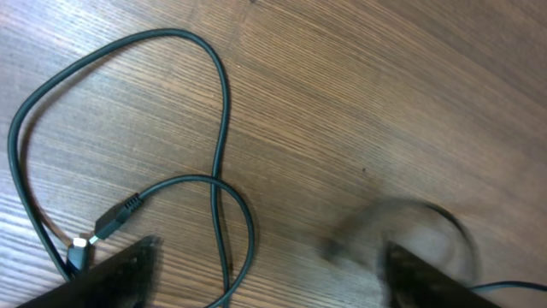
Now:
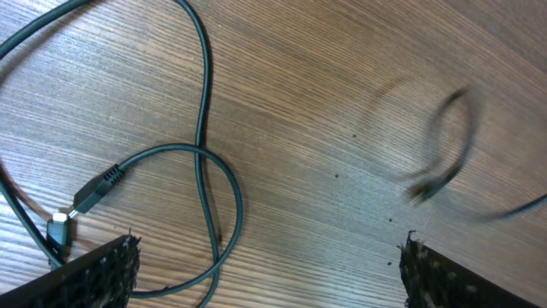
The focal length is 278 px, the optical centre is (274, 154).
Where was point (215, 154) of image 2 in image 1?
[230, 185]
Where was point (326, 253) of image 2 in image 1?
[335, 285]
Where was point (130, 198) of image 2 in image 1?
[147, 226]
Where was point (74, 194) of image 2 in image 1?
[95, 221]
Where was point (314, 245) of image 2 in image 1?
[324, 276]
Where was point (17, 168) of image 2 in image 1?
[45, 194]
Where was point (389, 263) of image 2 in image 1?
hidden
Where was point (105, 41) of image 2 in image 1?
[134, 80]
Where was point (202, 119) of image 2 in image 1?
[219, 152]
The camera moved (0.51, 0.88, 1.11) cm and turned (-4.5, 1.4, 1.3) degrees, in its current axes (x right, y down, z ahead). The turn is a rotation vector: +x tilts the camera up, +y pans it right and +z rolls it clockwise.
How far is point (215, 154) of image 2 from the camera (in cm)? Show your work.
Same point in image 1: (230, 185)
Lens distortion: small
With the camera's turn undone = (230, 185) rotated by (4.5, -1.4, -1.3) degrees = (224, 164)
Shift in y = 164 - 154 = 10 px
Pixels from centre = 164 - 154 = 10 px
Depth = (focal length * move down - pixels from centre * move ahead) / shift = (278 * 0.88 - 10 * 1.11) / 10 = (244.64 - 11.1) / 10 = 233.54 / 10 = 23.4 cm
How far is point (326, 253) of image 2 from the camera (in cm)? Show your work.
Same point in image 1: (335, 285)
Lens distortion: small
With the camera's turn undone = (335, 285) rotated by (4.5, -1.4, -1.3) degrees = (329, 257)
Shift in y = 257 - 253 = 4 px, too small to triangulate
Estimated depth ≈ 28.9 cm
